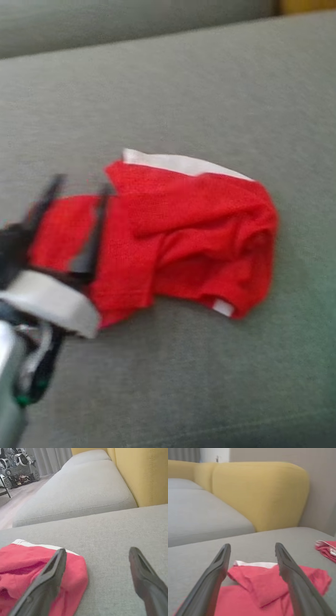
(1) How much farther than the spot at pixel x=95, y=603 is the spot at pixel x=22, y=486 from the camera?
[A] 299.0 centimetres
[B] 181.0 centimetres
Solution: [A]
(2) For this image, is the spot at pixel x=145, y=526 less than 80 centimetres away from the camera?
[A] No
[B] Yes
Solution: [B]
(3) Compute the depth of the spot at pixel x=34, y=470 in camera coordinates.
[A] 1503.9 centimetres
[B] 160.1 centimetres
[C] 712.8 centimetres
[D] 337.8 centimetres
Solution: [D]
(4) How far from the camera would you say the spot at pixel x=35, y=484 is?
[A] 308.9 centimetres
[B] 174.7 centimetres
Solution: [A]
(5) Say the depth of the spot at pixel x=76, y=484.
[A] 151.7 centimetres
[B] 83.5 centimetres
[C] 45.9 centimetres
Solution: [B]
